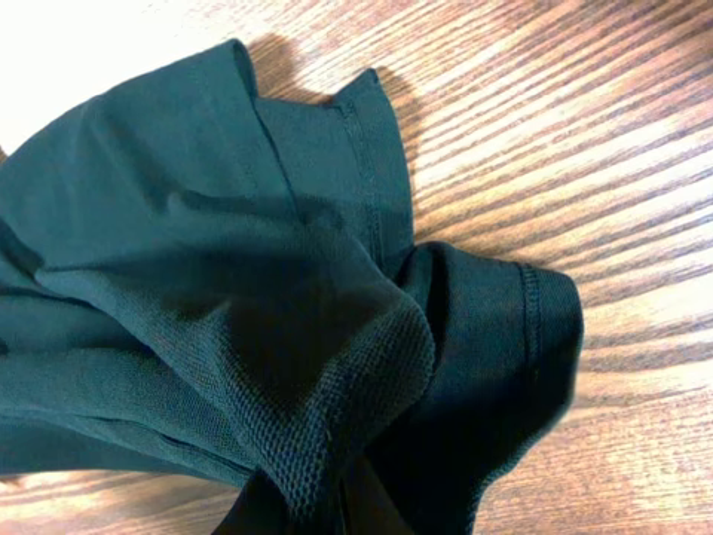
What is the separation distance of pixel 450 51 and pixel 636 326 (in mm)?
126

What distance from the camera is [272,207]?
21.1cm

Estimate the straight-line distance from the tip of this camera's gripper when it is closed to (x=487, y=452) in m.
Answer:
0.108

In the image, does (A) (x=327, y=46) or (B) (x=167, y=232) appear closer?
(A) (x=327, y=46)

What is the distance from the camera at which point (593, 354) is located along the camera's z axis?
0.197m

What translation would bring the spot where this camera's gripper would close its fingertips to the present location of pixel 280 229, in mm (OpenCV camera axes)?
(-27, -51, 114)

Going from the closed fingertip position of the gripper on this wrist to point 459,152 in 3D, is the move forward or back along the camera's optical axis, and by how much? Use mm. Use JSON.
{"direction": "forward", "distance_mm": 99}

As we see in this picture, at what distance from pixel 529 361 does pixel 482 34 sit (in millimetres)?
123

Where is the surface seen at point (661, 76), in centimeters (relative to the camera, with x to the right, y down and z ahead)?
(10.1, -6.4, 16.7)

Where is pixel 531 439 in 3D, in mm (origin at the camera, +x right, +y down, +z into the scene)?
(63, 63, 180)

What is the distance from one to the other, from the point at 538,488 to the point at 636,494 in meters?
0.037

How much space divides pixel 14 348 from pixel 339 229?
238 millimetres

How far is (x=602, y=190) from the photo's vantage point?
181 millimetres

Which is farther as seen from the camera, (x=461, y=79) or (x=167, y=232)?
(x=167, y=232)

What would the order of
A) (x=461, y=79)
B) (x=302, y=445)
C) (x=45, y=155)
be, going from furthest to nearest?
1. (x=45, y=155)
2. (x=461, y=79)
3. (x=302, y=445)

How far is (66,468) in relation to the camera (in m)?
0.264

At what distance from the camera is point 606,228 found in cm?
18.4

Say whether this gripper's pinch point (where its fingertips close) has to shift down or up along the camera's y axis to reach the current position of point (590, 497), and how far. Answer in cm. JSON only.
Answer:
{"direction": "down", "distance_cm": 6.3}

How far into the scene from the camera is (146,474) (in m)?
0.308

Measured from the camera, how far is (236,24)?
0.687 ft

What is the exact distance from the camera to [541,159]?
18.5 centimetres

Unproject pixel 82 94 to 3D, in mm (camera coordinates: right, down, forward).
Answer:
(-147, -93, 246)

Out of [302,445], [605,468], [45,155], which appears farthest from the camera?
[45,155]

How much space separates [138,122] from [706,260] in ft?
0.756

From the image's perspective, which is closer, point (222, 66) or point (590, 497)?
point (222, 66)

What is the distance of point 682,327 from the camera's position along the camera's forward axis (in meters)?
0.184
